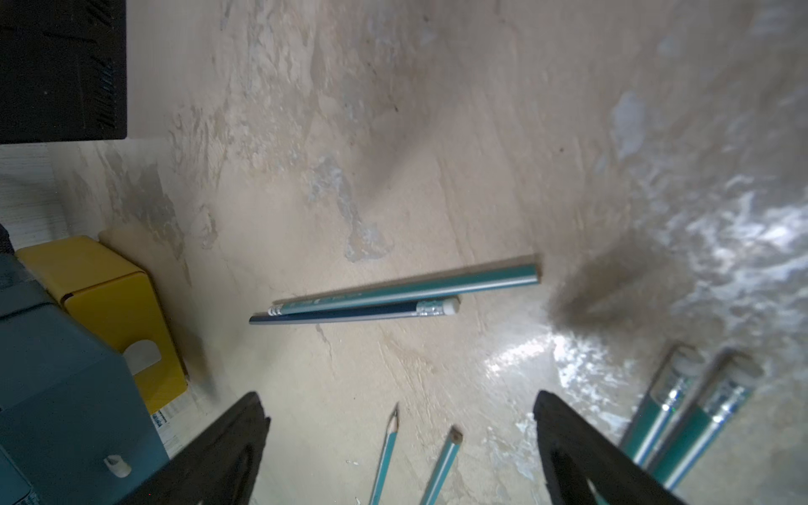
Query: How would you describe where the pencil at (394, 418) is, relative to the fingers, on all three gripper axes?
A: left: 4 mm, down: 84 mm and forward: 56 mm
B: left: 4 mm, up: 84 mm and forward: 56 mm
Result: A: left: 4 mm, down: 84 mm and forward: 56 mm
